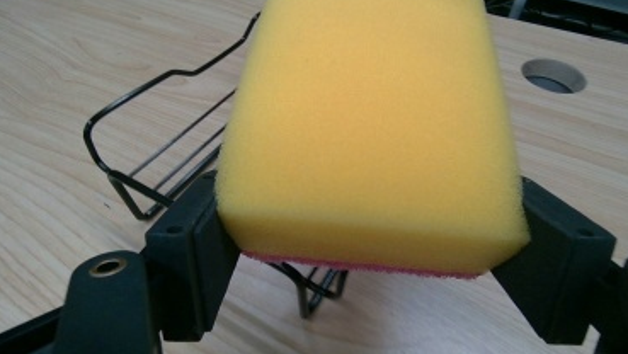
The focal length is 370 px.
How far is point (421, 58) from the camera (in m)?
0.092
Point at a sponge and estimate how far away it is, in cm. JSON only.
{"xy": [366, 182], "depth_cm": 7.5}
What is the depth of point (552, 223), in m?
0.071
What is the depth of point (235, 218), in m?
0.075
